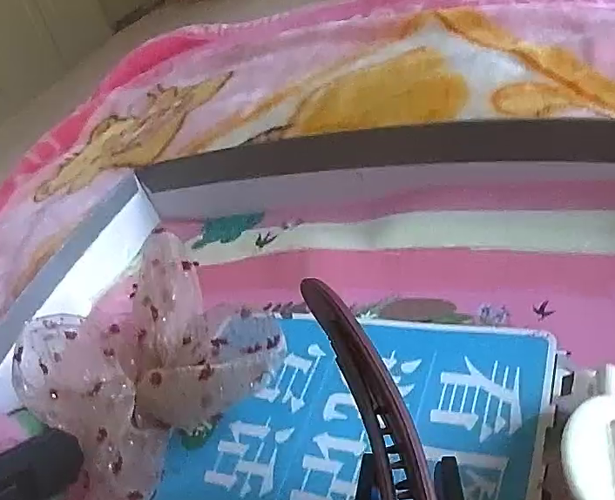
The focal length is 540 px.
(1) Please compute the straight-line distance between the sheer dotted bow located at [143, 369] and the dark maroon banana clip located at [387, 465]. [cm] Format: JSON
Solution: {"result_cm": 10.0}
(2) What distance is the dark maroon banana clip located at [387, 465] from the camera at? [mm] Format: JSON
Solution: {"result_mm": 93}
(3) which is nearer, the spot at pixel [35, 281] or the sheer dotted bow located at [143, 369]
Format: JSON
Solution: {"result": "sheer dotted bow located at [143, 369]"}
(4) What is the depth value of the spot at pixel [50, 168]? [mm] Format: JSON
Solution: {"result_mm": 537}
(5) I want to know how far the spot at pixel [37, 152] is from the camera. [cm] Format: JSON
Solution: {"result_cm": 57.4}
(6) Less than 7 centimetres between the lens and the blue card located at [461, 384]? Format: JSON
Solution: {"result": false}
